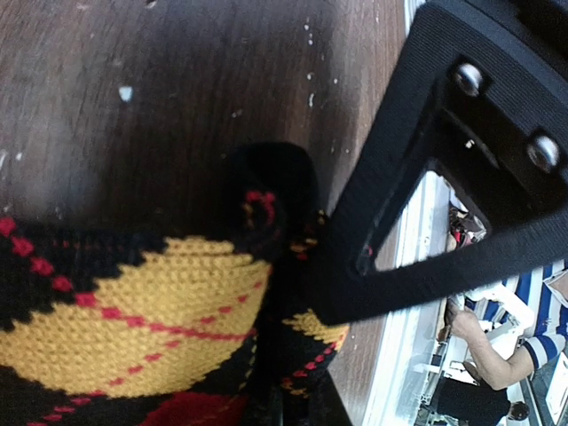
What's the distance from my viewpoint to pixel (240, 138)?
76 mm.
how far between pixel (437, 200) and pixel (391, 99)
333 mm.
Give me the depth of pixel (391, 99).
59 mm.
